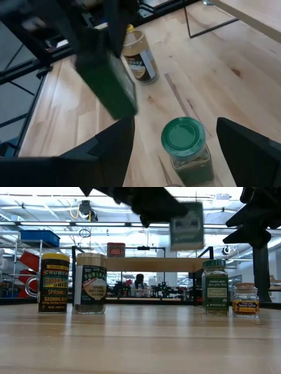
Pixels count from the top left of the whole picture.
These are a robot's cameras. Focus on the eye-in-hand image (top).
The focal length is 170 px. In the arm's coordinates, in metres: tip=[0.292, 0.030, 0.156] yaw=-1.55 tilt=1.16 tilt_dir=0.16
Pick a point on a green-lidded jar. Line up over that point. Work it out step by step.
Green-lidded jar: pixel (186, 148)
Going straight down, the gripper lands at: (196, 166)
Error right in the picture ≈ -0.006 m
Error up in the picture ≈ 0.012 m
Picture right, in the arm's axes = (cos(yaw), sin(yaw)) = (cos(-1.55), sin(-1.55)) = (0.021, -1.000)
Picture up, in the arm's axes = (-sin(yaw), cos(yaw)) = (1.000, 0.021)
Move = error right × picture right + error up × picture up = -0.006 × (0.021, -1.000) + 0.012 × (1.000, 0.021) = (0.012, 0.006) m
Goal = tip + move = (0.292, 0.030) + (0.012, 0.006) = (0.304, 0.036) m
Distance to move = √(0.012² + 0.006²) = 0.013 m
Already lined up (within 0.02 m)? 0.013 < 0.02, so yes
